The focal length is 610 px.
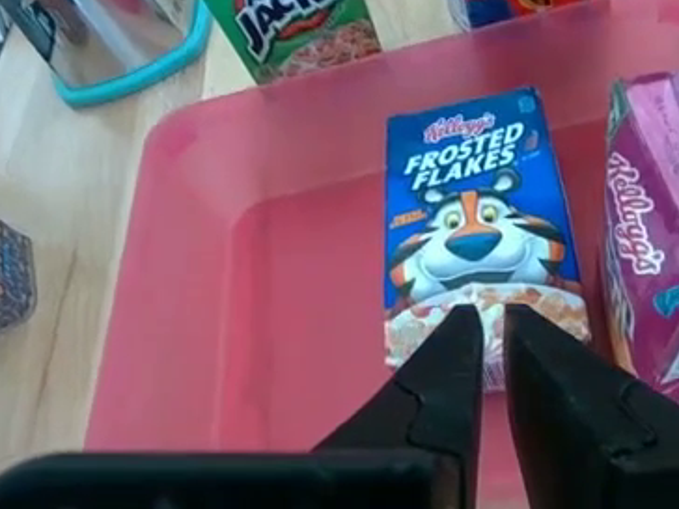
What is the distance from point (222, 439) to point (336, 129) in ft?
0.490

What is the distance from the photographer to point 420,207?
244 mm

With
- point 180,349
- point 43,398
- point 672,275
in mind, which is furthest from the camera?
point 43,398

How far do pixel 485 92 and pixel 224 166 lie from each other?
0.134 meters

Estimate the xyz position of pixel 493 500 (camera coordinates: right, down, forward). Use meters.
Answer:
(0.057, 0.090, 0.218)

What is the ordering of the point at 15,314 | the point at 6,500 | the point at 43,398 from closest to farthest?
the point at 6,500, the point at 43,398, the point at 15,314

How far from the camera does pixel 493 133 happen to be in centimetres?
25.1

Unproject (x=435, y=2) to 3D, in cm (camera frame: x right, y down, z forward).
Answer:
(6.2, -16.1, 37.4)

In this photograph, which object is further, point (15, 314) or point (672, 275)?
point (15, 314)

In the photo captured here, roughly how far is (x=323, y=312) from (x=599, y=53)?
6.87 inches

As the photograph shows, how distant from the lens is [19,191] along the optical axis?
1.345 feet

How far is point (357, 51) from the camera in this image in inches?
12.99

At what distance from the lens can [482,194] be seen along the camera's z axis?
23.7 cm

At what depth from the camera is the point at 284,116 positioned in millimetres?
291

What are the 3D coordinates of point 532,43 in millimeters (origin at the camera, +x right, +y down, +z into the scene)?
(86, -94, 255)

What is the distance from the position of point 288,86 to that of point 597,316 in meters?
0.168

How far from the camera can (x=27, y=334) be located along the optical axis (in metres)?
0.342

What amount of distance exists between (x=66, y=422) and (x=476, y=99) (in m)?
0.241

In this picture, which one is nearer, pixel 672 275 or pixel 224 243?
pixel 672 275

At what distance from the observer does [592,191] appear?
0.268 meters

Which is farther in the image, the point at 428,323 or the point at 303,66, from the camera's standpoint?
the point at 303,66

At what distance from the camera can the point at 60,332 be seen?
33.5cm

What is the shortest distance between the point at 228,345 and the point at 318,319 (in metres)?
0.044
